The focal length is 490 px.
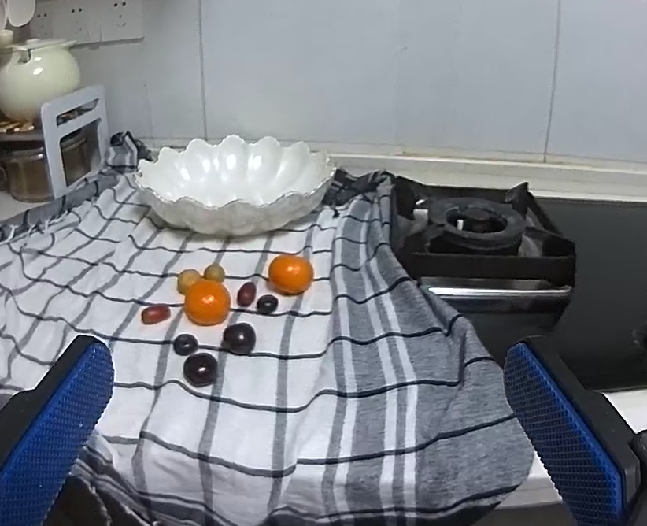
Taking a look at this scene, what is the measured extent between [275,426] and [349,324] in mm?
130

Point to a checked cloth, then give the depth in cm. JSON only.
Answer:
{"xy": [302, 401], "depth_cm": 36.9}

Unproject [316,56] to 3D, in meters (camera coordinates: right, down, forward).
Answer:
(-0.009, -0.325, 0.718)

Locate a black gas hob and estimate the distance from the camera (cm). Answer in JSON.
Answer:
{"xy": [475, 236], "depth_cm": 51.8}

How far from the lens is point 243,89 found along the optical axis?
75.7 centimetres

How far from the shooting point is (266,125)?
785 millimetres

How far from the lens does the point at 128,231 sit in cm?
61.8

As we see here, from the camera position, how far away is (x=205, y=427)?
34.0 cm

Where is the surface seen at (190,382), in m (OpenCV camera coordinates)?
(-0.108, 0.100, 0.382)

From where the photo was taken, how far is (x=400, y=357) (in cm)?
40.4

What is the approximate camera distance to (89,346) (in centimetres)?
10.6

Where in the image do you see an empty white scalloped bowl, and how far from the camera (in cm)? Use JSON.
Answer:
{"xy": [235, 183], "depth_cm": 74.8}

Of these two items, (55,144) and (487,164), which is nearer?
(55,144)

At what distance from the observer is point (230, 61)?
0.734m

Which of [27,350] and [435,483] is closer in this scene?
[435,483]

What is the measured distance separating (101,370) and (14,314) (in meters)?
0.424

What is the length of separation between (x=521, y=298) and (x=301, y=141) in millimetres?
431

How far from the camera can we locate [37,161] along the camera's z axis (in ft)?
2.162

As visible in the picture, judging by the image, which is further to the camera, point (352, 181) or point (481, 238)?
point (352, 181)

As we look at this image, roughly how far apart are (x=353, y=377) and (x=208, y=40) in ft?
1.973
